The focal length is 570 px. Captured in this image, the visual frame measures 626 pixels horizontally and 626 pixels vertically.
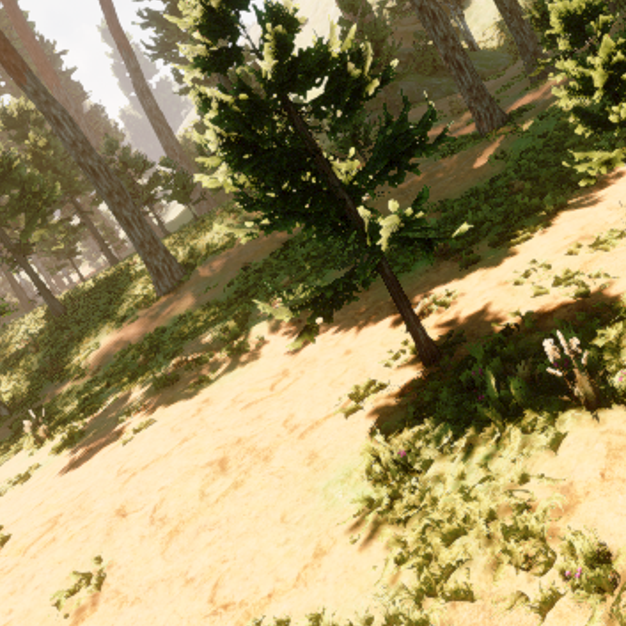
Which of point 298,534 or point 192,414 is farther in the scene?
point 192,414

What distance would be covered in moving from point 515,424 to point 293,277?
11282 millimetres

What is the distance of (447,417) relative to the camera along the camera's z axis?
6.69 meters

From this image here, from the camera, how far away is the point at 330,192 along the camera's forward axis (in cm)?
773

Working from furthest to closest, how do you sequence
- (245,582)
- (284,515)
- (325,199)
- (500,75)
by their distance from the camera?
(500,75) > (325,199) > (284,515) > (245,582)

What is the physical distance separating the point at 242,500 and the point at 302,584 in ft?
6.22

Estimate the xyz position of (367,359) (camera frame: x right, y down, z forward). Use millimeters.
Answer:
(942, 691, 9677)

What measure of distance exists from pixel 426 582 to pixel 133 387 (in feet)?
38.7

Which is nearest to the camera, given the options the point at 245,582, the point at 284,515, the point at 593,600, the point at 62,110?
the point at 593,600

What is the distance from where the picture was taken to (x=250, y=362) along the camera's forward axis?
1272 cm

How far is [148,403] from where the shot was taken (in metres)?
13.2

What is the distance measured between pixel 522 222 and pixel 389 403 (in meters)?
5.78

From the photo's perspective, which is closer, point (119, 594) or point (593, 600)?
point (593, 600)

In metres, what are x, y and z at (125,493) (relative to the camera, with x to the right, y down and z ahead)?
(-2.73, 2.55, 9.10)

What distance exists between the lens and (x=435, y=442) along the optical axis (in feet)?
21.2

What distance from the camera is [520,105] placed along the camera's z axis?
60.3 feet

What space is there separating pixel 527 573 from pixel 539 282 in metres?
5.07

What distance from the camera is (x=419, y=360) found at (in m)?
8.57

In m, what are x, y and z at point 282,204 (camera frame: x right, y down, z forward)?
(-0.36, -1.36, 6.84)

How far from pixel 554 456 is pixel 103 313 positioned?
2126 centimetres

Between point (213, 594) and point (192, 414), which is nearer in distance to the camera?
point (213, 594)

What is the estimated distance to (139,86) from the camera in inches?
1490

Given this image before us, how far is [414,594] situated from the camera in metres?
4.95
